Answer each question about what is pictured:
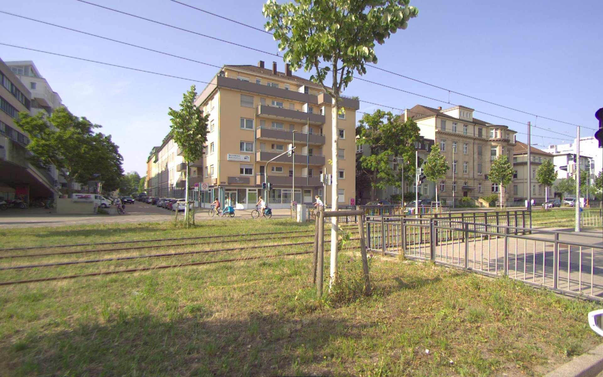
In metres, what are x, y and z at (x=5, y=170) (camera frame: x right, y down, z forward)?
(-31.95, -2.09, 33.07)

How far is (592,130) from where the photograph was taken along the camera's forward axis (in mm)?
5902

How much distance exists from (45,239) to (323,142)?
116 feet

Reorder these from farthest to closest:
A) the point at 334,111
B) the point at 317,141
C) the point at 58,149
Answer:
the point at 317,141 > the point at 58,149 > the point at 334,111

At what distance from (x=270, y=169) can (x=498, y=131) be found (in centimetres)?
5343

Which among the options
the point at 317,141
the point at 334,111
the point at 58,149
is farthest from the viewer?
the point at 317,141

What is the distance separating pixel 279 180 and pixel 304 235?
2742 cm

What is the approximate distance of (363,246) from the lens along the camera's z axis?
843cm

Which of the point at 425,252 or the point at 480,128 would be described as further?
the point at 480,128

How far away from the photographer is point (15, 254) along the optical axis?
25.0ft

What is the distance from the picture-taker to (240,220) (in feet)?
54.6

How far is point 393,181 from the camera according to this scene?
4515 cm

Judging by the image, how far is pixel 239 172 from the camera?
37.9m

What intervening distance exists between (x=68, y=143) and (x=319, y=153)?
28017mm

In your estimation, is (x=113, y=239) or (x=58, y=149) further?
(x=58, y=149)

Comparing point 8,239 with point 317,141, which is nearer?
point 8,239

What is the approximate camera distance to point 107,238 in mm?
10444

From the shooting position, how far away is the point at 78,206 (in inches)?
1156

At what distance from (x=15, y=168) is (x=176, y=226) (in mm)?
30803

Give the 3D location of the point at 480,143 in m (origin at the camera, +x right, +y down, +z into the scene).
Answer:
(37.24, -9.54, 65.15)

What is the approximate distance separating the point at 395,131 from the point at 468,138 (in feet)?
87.1

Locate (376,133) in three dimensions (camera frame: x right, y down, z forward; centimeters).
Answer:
(1125, -844, 4766)

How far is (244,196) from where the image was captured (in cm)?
3861
